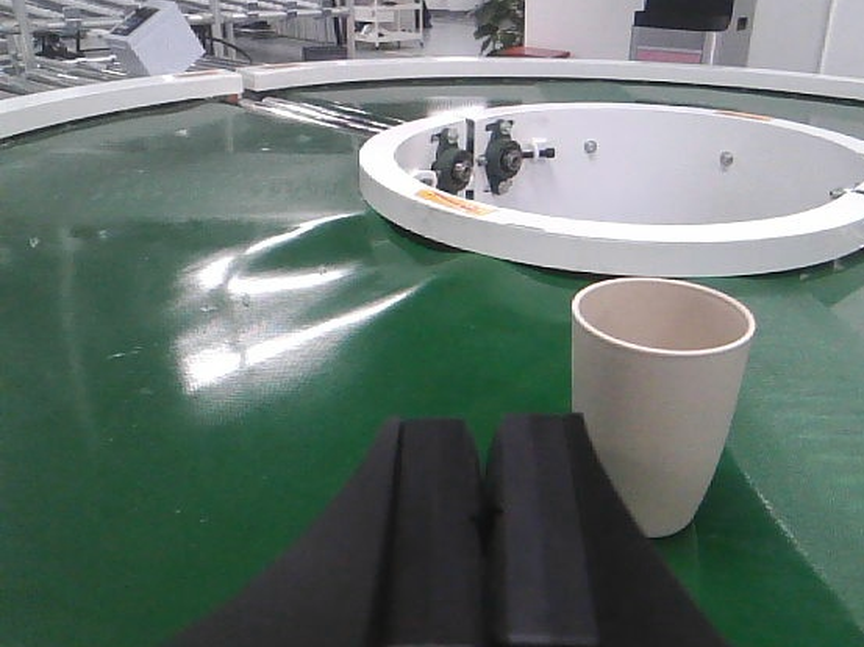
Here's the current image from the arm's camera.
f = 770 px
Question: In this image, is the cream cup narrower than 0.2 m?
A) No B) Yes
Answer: B)

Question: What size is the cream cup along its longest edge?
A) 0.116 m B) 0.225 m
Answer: A)

